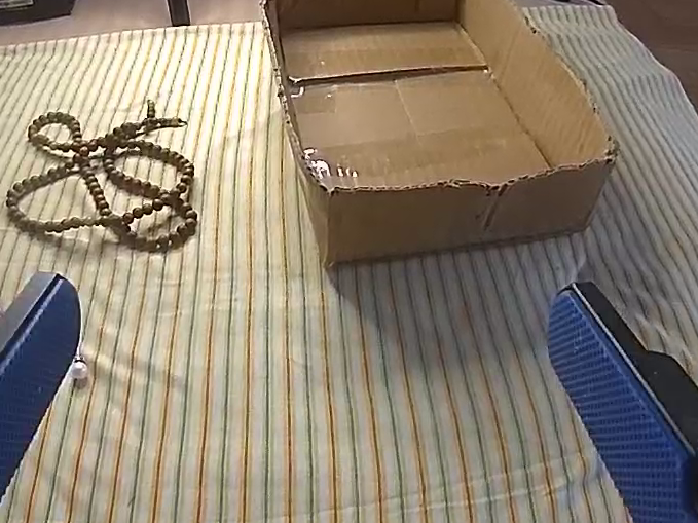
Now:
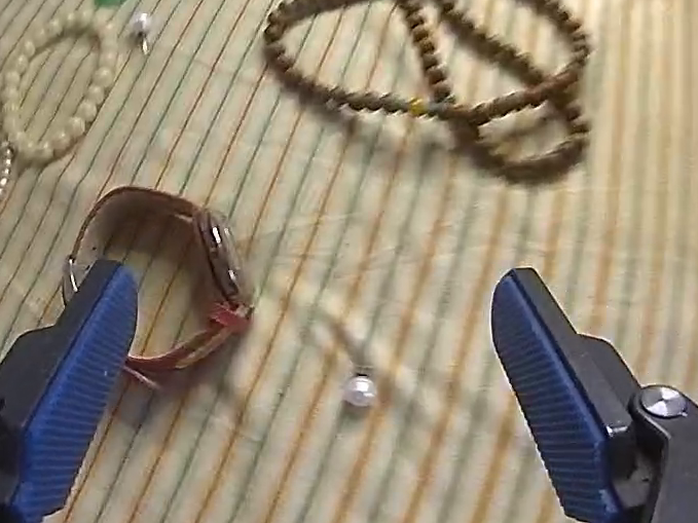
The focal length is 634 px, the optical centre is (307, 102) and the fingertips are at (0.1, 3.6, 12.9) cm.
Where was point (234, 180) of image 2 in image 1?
out of view
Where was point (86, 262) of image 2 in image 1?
out of view
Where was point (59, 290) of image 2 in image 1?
out of view
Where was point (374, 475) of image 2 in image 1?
[97, 417]
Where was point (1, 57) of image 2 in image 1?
out of view
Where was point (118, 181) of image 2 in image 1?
out of view
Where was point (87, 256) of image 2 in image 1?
out of view
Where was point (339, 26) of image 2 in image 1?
[49, 193]
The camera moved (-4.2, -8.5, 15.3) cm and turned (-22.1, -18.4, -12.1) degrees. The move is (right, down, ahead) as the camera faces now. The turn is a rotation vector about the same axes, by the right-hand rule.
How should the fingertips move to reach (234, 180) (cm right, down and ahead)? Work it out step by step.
In image 1: out of view, so can't triangulate
Depth by eye: about 21.1 cm
Right of the camera = (x - centre x) * depth / focal length = (234 - 307) * 21.1 / 634 = -2.4 cm
Down from the camera = (y - centre y) * depth / focal length = (180 - 102) * 21.1 / 634 = 2.6 cm
From the fingertips = (right, down, depth) - fingertips = (-2.4, 2.6, 21.1) - (0.1, 3.6, 12.9) = (-2.5, -1.0, 8.2) cm
Between the fingers? no
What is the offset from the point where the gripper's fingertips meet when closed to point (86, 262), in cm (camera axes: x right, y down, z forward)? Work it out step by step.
In image 1: out of view, so can't triangulate
Depth by eye: about 19.0 cm
Right of the camera: about -7.1 cm
Down from the camera: about 5.1 cm
From the fingertips = (right, down, depth) - fingertips = (-7.1, 5.1, 19.0) - (0.1, 3.6, 12.9) = (-7.2, 1.5, 6.1) cm
Between the fingers? no
